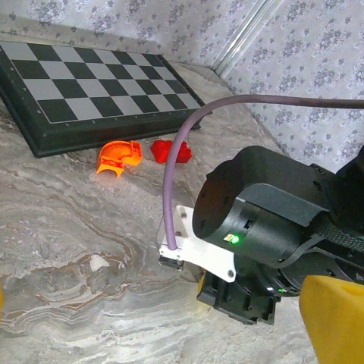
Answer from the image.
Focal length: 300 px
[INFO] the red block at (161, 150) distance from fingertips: 38.4 cm
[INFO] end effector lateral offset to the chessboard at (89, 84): Left 9.0 cm
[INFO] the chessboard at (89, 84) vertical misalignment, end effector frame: Up 1.3 cm
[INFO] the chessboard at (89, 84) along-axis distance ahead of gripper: 39.0 cm
